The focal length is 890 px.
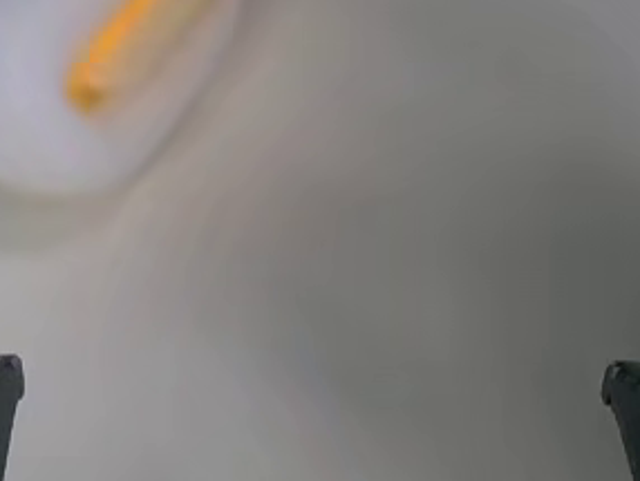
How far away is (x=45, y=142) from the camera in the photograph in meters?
0.21

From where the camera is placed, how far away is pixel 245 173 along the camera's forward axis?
0.747ft

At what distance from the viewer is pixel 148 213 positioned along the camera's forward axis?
8.78 inches

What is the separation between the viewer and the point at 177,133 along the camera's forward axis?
234 mm

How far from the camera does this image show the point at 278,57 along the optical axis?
245 mm

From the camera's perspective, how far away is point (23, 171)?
215 mm

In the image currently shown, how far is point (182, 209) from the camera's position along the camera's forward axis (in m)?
0.22
